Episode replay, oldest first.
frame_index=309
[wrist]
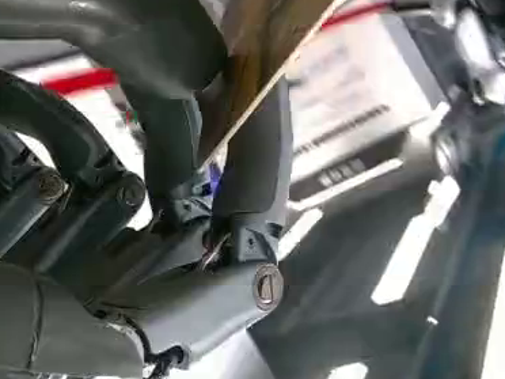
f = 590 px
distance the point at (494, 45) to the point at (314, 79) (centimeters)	616
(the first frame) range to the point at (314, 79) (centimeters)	800
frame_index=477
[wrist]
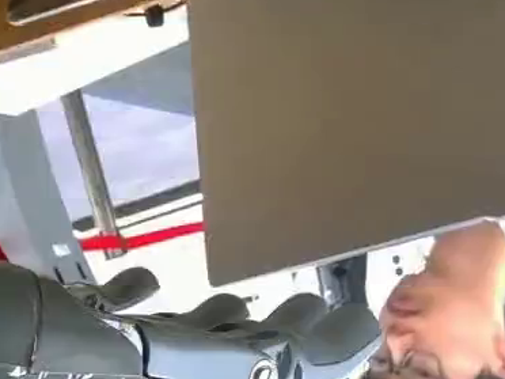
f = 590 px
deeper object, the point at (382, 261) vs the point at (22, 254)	point at (382, 261)
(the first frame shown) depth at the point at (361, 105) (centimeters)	788
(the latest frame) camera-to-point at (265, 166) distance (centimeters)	30
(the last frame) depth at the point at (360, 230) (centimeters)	26
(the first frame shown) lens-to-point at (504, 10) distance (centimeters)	193
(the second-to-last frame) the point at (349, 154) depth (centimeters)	814
